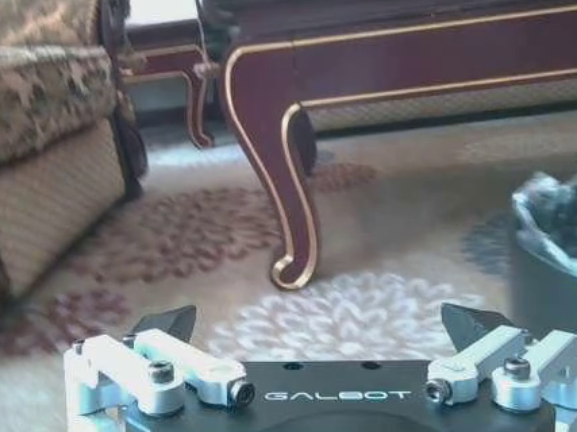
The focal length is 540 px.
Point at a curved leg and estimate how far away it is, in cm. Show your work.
Position in the image: (261, 112)
Opposite edges: (252, 53), (298, 288)
Apparent size = √((298 − 252)² + (288 − 53)²) = 239 px
True size ≈ 39.6 cm
Distance = focal length × true size ÷ apparent size = 540 × 39.6 ÷ 239 = 89.5 cm
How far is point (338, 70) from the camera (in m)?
0.804
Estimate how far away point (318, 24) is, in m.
0.781
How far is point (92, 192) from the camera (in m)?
1.266
